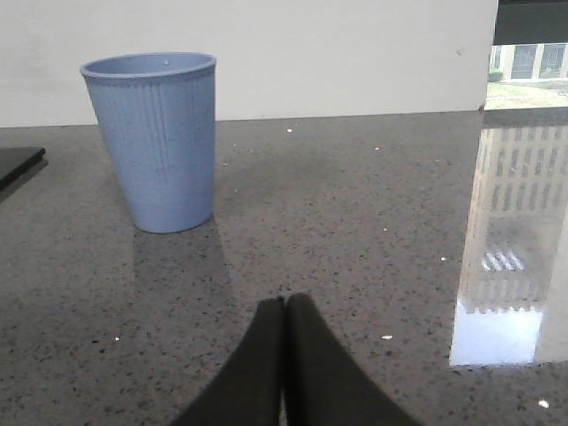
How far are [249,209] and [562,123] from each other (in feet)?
1.170

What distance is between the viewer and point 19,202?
1.261 ft

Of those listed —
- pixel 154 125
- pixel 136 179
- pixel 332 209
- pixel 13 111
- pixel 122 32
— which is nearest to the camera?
pixel 154 125

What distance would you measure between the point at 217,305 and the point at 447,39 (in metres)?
0.415

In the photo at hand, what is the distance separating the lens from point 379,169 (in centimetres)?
41.9

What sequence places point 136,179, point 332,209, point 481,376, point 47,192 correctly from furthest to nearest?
point 47,192, point 332,209, point 136,179, point 481,376

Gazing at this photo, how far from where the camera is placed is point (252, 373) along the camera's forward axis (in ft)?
0.246

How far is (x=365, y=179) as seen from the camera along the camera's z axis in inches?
15.74

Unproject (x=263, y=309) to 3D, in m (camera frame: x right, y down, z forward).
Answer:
(-0.004, 0.020, 0.102)

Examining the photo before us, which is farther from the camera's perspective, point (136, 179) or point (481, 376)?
point (136, 179)

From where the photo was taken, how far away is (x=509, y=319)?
0.237 m

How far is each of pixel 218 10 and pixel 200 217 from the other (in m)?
0.281

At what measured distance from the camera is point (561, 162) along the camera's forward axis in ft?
1.372

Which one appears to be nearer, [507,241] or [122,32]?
[507,241]

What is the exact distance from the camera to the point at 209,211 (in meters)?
0.341

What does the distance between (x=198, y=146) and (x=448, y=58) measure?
349 mm

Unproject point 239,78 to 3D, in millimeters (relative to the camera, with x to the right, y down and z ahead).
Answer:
(-50, -151, 544)

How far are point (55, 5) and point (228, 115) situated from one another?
20.9 cm

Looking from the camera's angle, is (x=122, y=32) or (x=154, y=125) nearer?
(x=154, y=125)

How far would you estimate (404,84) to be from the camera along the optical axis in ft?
1.793

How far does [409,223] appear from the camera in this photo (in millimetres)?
327

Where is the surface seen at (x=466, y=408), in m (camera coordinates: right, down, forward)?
(0.070, 0.075, 0.192)

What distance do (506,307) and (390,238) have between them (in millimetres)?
84
